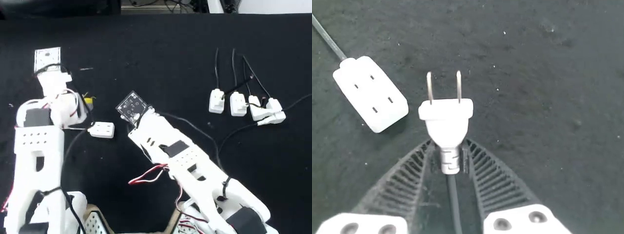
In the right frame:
Tell me which of the plug at pixel (446, 118) and the black table at pixel (550, 72) sits nearer to the lens. plug
Using depth, how far is the plug at pixel (446, 118) from the point at (426, 53), in centimeters? Leave out the unit. 10.8
Tell me how far into the scene the socket at pixel (370, 92) sits, measured from the camera. Measure in centimeters. Leave out the unit. 15.2
Can you estimate how far the black table at pixel (550, 72) is from the point at (426, 169), in centimeters? Leave out the unit. 16.8
Work out how far the point at (426, 169) is from the camera's viewpoint. Measure in centimeters. Leave out the unit. 10.2
For this image, determine the depth of the point at (455, 142). Measure in centimeters. Leave out the unit. 11.7
Can you measure the point at (452, 18) to the socket at pixel (370, 92), in centimeters? Leave out the unit. 11.3
Compared with the point at (542, 29), is the point at (426, 53) farther from the camera? (Y/N) N
